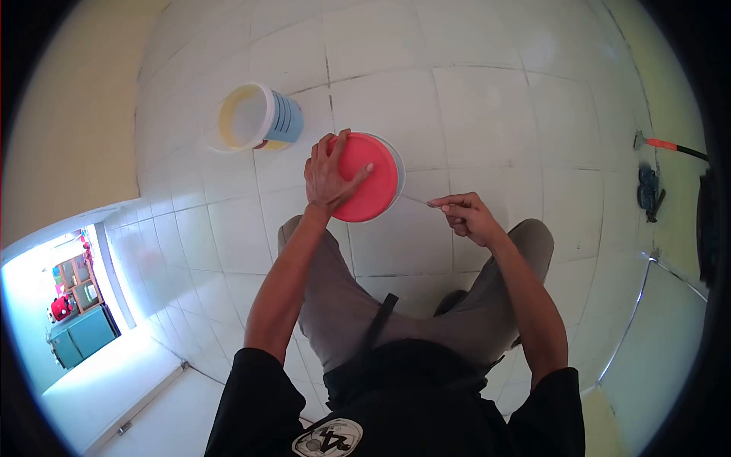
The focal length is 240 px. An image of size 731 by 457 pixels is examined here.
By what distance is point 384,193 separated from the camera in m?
0.455

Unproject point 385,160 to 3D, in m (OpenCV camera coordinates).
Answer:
(0.056, -0.133, 0.442)

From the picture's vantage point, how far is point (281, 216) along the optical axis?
2.437ft

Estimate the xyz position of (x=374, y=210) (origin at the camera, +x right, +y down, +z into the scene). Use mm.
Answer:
(34, -36, 463)

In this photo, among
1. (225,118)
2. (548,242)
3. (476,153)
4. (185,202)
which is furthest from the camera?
(185,202)

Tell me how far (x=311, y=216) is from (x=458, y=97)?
50.4cm

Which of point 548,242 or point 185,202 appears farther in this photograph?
point 185,202

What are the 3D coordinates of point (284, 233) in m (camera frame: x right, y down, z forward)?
(-0.159, 0.010, 0.497)

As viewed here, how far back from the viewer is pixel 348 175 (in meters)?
0.457

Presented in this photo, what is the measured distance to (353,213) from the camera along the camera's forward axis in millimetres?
470

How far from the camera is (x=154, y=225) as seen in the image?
0.996 metres

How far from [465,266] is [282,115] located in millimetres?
663

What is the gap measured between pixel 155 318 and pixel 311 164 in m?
2.185

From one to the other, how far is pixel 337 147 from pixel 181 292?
131.4cm

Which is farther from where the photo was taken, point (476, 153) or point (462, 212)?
point (476, 153)

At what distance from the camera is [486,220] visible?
0.386m

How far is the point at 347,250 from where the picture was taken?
72.2cm

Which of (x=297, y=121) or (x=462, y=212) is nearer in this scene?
(x=462, y=212)

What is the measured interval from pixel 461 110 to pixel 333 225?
0.515 meters

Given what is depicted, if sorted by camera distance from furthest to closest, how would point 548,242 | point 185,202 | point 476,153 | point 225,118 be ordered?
1. point 185,202
2. point 476,153
3. point 225,118
4. point 548,242

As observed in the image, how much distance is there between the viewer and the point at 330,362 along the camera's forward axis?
448mm

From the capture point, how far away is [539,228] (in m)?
0.405

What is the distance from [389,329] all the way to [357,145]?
369mm
